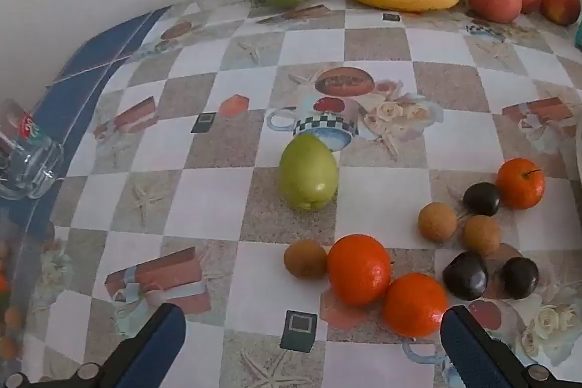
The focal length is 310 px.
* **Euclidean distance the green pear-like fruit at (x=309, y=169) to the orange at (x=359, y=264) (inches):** 3
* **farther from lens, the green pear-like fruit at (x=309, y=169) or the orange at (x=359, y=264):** green pear-like fruit
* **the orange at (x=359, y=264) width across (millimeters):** 34
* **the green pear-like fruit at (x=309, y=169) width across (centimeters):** 4
